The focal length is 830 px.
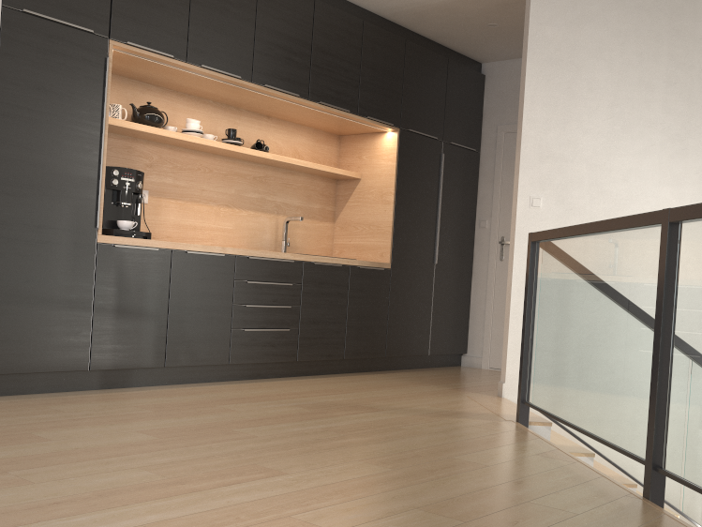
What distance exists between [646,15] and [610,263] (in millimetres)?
2780

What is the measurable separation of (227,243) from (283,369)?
1.01 metres

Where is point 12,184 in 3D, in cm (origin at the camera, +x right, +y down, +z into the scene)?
(-166, -39, 409)

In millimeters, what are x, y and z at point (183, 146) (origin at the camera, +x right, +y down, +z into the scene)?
(-1122, -779, 5581)

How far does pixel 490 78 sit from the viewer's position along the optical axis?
7.41 metres

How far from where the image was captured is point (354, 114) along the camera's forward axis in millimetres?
6077

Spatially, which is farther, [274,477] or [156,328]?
[156,328]

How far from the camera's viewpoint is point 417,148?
6.69 m

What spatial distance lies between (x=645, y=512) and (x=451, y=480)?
652 mm

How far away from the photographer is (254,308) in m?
5.37

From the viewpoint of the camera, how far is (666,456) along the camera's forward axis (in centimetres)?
277

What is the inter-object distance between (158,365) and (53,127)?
4.75 ft

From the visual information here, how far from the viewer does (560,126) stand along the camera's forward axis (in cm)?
540

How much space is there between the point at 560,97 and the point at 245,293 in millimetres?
2389

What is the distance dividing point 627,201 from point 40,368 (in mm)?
3715

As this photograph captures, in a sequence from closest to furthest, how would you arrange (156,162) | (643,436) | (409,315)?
(643,436), (156,162), (409,315)

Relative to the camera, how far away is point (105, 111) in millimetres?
4464

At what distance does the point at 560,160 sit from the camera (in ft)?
17.7

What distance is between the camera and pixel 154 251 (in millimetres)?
4751

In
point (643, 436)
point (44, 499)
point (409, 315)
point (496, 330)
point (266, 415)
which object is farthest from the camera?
point (496, 330)

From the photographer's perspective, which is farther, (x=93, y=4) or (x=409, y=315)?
(x=409, y=315)

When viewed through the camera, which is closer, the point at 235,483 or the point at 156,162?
the point at 235,483

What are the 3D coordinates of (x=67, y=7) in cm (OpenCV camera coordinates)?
(-145, -131, 430)
